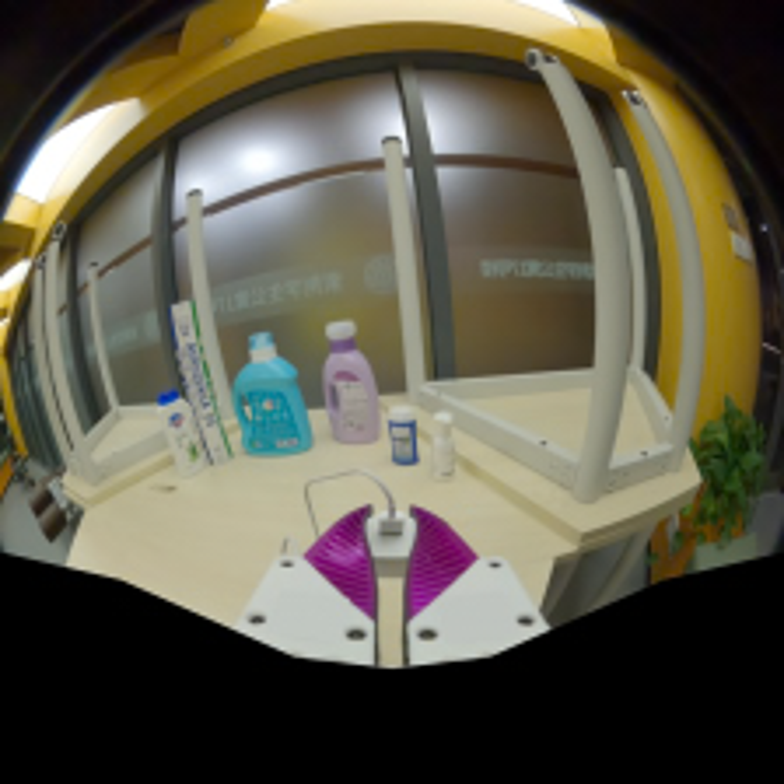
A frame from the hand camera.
Q1. Drag the blue bottle at x=267, y=404 horizontally toward the nearest side edge of the frame. Which of its sides is at the front, right or left?
A1. Left.

Q2. If the picture were rotated 90 degrees to the right, would the pink bottle at x=351, y=383 sit below or above the tall white tube?
A2. Below.

Q3. In a mirrored, selfie-style preview of this shot, which way from the small white bottle at x=442, y=456 is the tall white tube: left or right?
A3. Right.

Q4. If this camera image were flipped horizontally twice, which side of the blue bottle at x=267, y=404 would the small white bottle at x=442, y=456 be on: right or left?
A4. Right.

